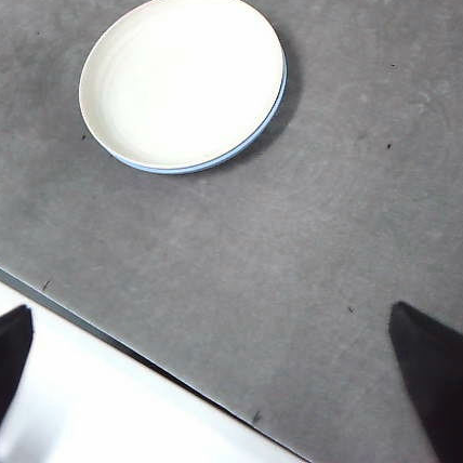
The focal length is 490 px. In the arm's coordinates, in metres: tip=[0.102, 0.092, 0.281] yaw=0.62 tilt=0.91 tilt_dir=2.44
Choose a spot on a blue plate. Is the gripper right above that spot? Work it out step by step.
Blue plate: pixel (261, 129)
Going straight down, the gripper lands at: (319, 417)
Offset right in the picture: about -0.025 m
Offset up in the picture: about 0.238 m
Picture right, in the arm's axes = (cos(yaw), sin(yaw)) = (cos(0.62), sin(0.62)) = (0.814, 0.581)
Picture up, in the arm's axes = (-sin(yaw), cos(yaw)) = (-0.581, 0.814)
Move = offset right * picture right + offset up * picture up = -0.025 * (0.814, 0.581) + 0.238 * (-0.581, 0.814) = (-0.159, 0.179) m
Goal = tip + move = (0.102, 0.092) + (-0.159, 0.179) = (-0.057, 0.271) m
Length of the move = sqrt((-0.159)^2 + 0.179^2) = 0.239 m
Lined up (within 0.02 m)? 0.239 >= 0.02, so no
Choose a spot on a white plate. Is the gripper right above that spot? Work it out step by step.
White plate: pixel (181, 78)
Going straight down, the gripper lands at: (319, 417)
Offset right in the picture: about -0.105 m
Offset up in the picture: about 0.318 m
Picture right, in the arm's axes = (cos(yaw), sin(yaw)) = (cos(0.62), sin(0.62)) = (0.814, 0.581)
Picture up, in the arm's axes = (-sin(yaw), cos(yaw)) = (-0.581, 0.814)
Move = offset right * picture right + offset up * picture up = -0.105 * (0.814, 0.581) + 0.318 * (-0.581, 0.814) = (-0.270, 0.198) m
Goal = tip + move = (0.102, 0.092) + (-0.270, 0.198) = (-0.168, 0.290) m
Length of the move = sqrt((-0.270)^2 + 0.198^2) = 0.335 m
Lined up (within 0.02 m)? 0.335 >= 0.02, so no
